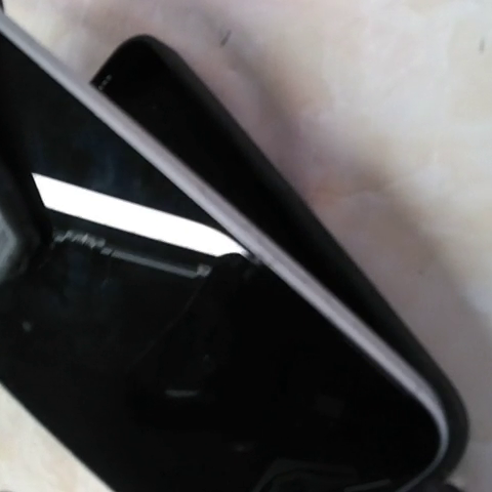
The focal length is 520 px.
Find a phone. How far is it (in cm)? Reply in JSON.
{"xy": [232, 376], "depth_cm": 9.5}
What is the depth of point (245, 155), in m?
0.14
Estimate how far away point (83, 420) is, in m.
0.11
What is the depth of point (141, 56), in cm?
16.2
